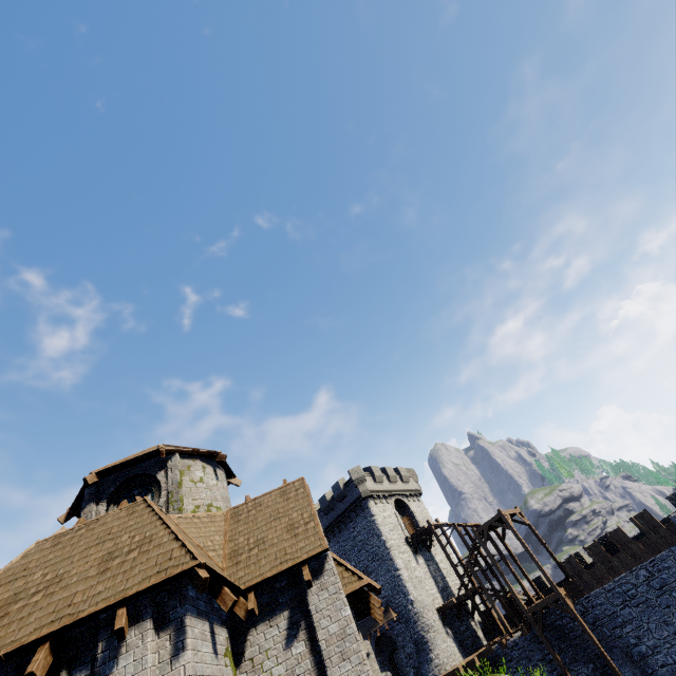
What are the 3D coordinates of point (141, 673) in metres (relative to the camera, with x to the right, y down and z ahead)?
(-3.54, 6.02, 6.07)

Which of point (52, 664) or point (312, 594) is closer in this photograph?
point (52, 664)

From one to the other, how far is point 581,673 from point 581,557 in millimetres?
7536

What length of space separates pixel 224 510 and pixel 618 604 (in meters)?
27.3

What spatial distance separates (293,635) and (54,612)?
17.7ft

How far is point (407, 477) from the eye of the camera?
4078 cm

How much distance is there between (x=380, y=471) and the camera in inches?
1503

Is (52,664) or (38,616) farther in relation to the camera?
(38,616)

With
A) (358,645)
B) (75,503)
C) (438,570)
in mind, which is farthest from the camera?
(438,570)

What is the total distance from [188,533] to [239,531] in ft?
5.15

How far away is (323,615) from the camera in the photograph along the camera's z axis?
878cm

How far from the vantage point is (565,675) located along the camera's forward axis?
22719 mm

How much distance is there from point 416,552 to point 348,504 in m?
7.93

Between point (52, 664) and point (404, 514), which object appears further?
point (404, 514)

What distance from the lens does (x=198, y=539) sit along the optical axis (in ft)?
35.1

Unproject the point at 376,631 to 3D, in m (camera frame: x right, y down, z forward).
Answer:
(3.46, 26.27, 30.30)

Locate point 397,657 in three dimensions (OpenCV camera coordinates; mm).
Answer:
(5749, 30782, 32562)

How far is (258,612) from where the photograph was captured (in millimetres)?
9109

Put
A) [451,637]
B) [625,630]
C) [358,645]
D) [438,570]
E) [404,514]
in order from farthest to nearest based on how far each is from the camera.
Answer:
[404,514], [438,570], [451,637], [625,630], [358,645]

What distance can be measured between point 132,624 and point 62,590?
2146 mm

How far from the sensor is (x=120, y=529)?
29.4 feet

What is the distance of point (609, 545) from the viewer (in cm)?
2641

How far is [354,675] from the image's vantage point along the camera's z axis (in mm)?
7949
